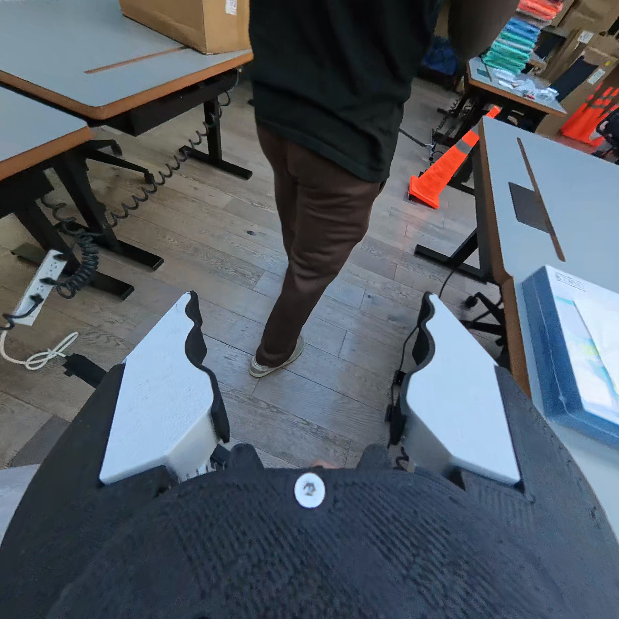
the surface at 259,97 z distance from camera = 53.4 centimeters
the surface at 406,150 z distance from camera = 286.9 centimeters
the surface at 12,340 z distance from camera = 102.8 centimeters
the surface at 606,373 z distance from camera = 37.8 centimeters
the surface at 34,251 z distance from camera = 121.6 centimeters
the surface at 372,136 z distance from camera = 51.7 centimeters
